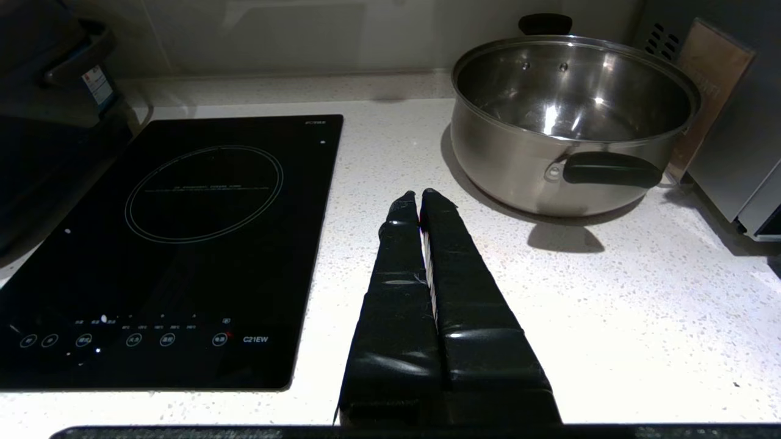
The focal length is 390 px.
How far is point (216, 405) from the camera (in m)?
0.274
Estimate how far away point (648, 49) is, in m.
0.461
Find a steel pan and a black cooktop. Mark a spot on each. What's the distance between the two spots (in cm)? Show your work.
Steel pan: pixel (573, 116), depth ≈ 43.9 cm
Black cooktop: pixel (177, 244), depth ≈ 38.1 cm
Difference in the image plane ≈ 43.5 cm
Depth difference = 43.9 - 38.1 = 5.8 cm
Total distance = √(difference in the image plane² + depth difference²) = √(43.5² + 5.8²) = 43.9 cm
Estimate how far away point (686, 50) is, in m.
0.384
